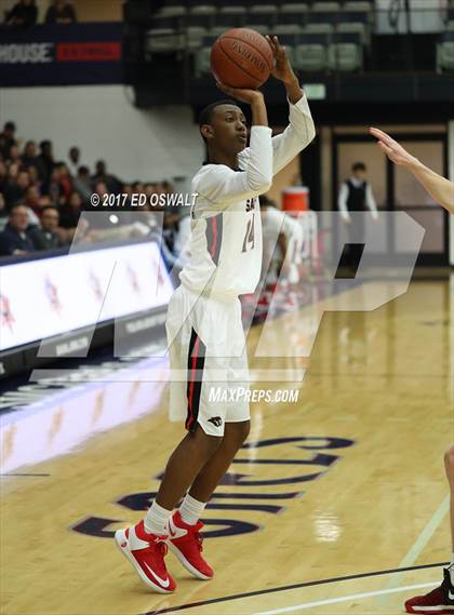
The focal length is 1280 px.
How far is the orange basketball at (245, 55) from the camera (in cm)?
558.6
